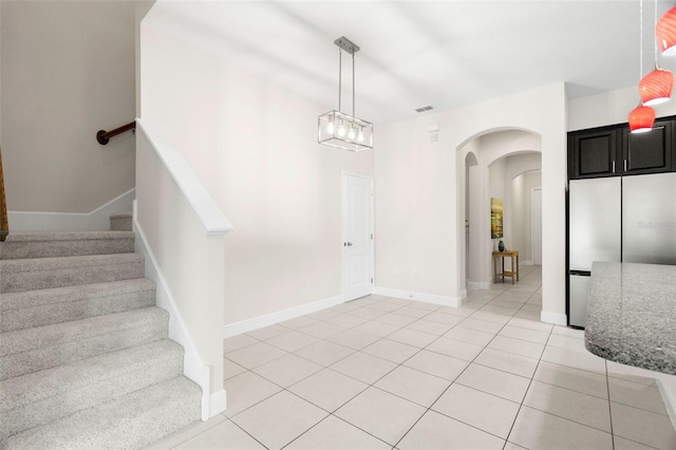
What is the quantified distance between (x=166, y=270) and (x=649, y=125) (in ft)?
12.2

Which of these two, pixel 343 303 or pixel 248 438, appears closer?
pixel 248 438

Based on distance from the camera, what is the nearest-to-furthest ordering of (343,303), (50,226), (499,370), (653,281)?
(653,281) → (499,370) → (50,226) → (343,303)

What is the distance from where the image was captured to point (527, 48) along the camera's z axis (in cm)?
316

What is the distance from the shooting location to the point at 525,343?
329 cm

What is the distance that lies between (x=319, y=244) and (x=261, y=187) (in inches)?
50.5

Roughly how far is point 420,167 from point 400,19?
271cm

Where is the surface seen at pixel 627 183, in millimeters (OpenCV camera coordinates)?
(3314, -477, 3479)

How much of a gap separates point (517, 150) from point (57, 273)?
21.9 feet

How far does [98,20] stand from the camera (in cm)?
369

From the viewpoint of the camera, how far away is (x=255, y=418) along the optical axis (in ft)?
6.65

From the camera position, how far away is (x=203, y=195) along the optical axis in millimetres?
2268

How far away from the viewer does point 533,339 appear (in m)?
3.40

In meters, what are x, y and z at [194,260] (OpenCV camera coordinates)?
(-1.00, 0.25, 2.13)

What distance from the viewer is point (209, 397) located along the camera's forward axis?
2.02m

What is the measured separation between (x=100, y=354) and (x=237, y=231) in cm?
179

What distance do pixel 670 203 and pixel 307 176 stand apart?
165 inches

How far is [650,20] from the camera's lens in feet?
8.89

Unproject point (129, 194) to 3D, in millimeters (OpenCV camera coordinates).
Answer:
(-2693, -389, 3930)

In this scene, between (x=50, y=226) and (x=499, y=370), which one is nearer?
(x=499, y=370)

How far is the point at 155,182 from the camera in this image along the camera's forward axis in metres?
2.65

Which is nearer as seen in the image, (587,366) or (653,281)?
(653,281)

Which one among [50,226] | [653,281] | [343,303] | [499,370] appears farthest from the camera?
[343,303]
